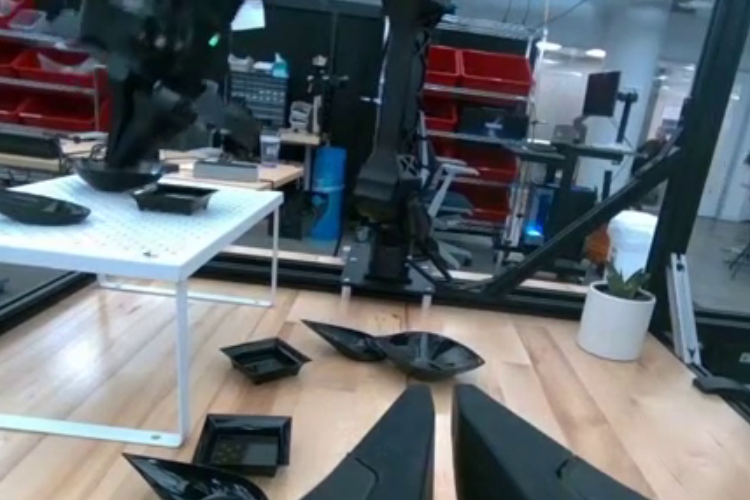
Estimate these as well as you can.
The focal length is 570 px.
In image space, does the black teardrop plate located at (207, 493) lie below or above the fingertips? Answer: below
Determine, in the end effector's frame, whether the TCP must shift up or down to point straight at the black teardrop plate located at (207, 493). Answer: down
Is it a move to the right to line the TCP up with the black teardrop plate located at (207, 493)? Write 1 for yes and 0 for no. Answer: 0
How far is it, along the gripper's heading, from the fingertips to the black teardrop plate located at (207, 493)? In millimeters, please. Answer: 178
